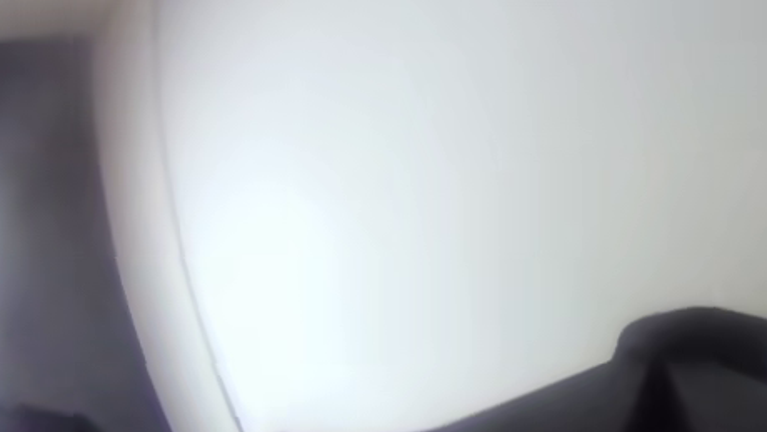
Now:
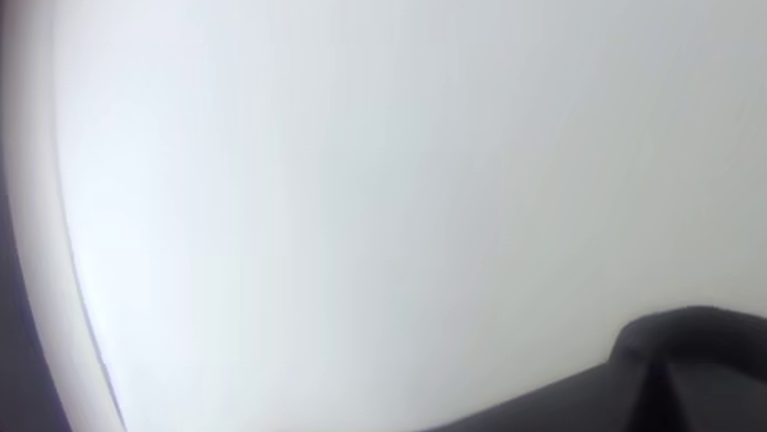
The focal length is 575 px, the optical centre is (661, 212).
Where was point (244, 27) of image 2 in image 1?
[396, 175]
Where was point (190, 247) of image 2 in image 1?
[352, 341]
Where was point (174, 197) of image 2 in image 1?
[332, 300]
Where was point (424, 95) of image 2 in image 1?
[576, 256]
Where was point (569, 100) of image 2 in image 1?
[693, 269]
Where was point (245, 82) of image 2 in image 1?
[404, 221]
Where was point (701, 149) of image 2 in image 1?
out of view
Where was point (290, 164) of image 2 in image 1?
[456, 292]
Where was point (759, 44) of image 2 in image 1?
out of view
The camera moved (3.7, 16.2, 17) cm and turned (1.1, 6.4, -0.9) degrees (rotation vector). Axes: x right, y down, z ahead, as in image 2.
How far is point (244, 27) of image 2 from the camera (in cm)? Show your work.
Match in image 1: (396, 175)
Lens distortion: too large to triangulate
Depth by eye ≈ 48.4 cm
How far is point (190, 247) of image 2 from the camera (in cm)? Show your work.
Match in image 1: (352, 341)
Lens distortion: too large to triangulate
Depth by eye ≈ 55.3 cm
